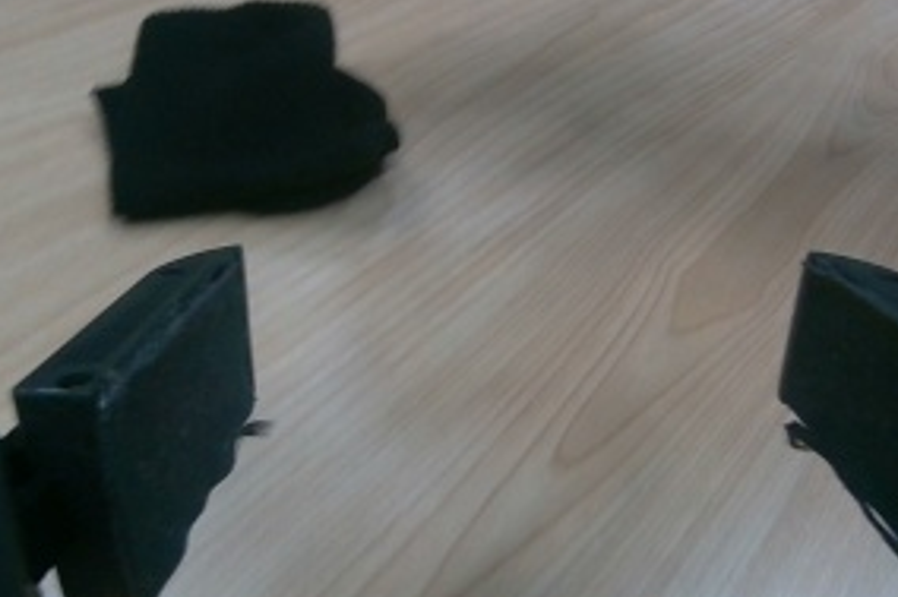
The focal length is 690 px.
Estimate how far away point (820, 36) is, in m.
0.34
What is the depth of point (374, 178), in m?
0.24
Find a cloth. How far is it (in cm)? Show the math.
Location: (235, 108)
Endpoints: (105, 124), (379, 94)
Apparent span = sqrt((379 - 105)**2 + (124 - 94)**2) = 276 px
True span ~ 9.0 cm
Distance from the camera = focal length * true span / apparent span = 690 * 9.0 / 276 = 22.5 cm
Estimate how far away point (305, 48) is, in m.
0.24
